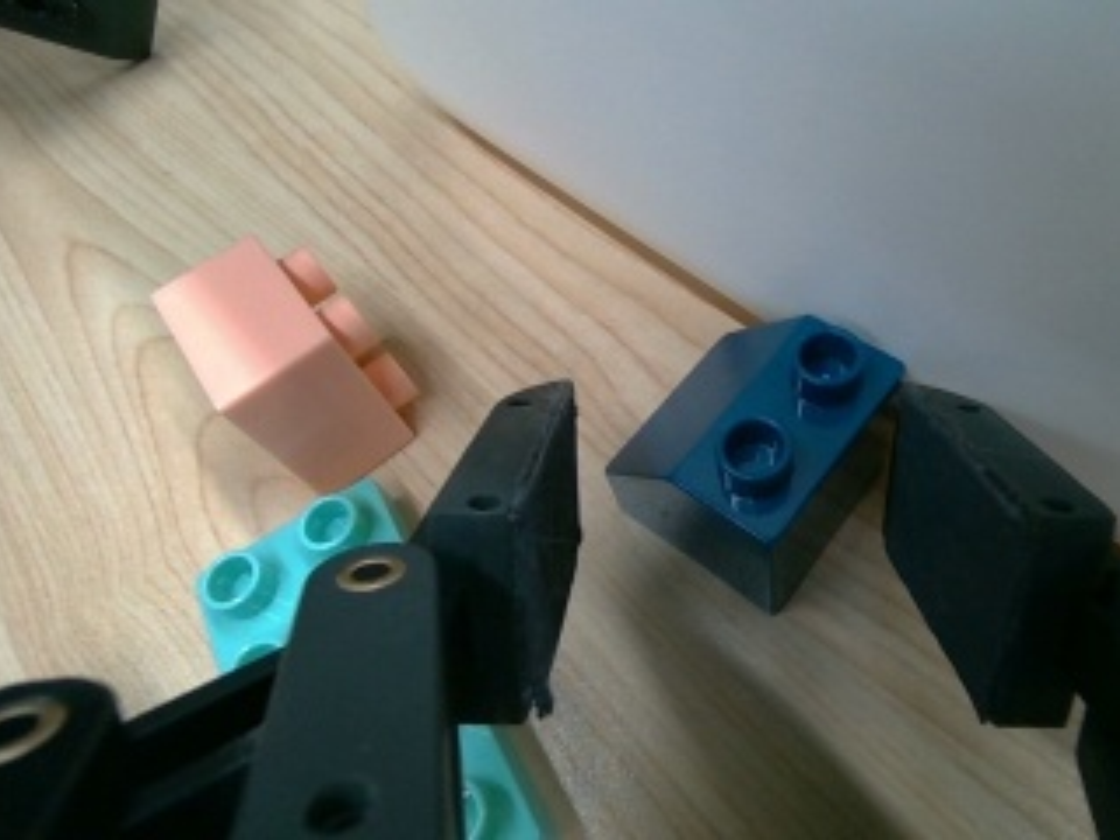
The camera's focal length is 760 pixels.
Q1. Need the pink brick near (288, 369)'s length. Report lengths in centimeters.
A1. roughly 4.3 centimeters

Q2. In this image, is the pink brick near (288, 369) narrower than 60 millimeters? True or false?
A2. true

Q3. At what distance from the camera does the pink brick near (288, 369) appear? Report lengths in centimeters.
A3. roughly 11.3 centimeters

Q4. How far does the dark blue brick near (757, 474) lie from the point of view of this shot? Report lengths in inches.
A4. roughly 3.7 inches

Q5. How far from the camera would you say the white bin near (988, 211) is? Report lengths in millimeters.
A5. roughly 76 millimeters

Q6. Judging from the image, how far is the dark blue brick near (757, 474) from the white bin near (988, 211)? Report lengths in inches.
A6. roughly 1.5 inches

